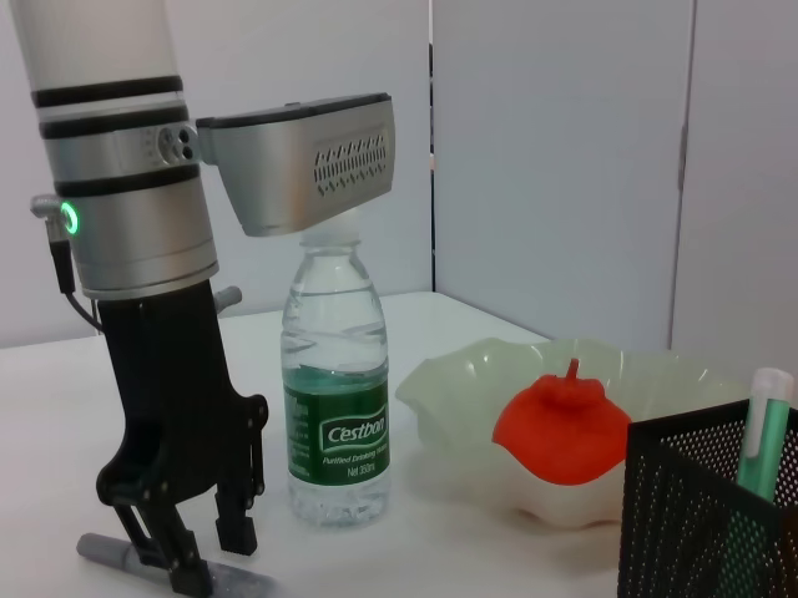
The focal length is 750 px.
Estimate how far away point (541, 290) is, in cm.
75.9
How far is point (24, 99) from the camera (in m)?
0.724
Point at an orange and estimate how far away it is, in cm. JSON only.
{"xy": [565, 430], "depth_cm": 42.8}
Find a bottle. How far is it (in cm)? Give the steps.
Position in the image: (333, 399)
Edges: (328, 242), (344, 525)
Apparent span = sqrt((344 - 328)**2 + (525 - 242)**2) = 283 px
True span ~ 15.9 cm
Distance from the camera = focal length * true span / apparent span = 750 * 15.9 / 283 = 42.1 cm
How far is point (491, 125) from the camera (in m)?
0.796
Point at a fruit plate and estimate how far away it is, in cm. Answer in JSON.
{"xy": [461, 385], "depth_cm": 53.5}
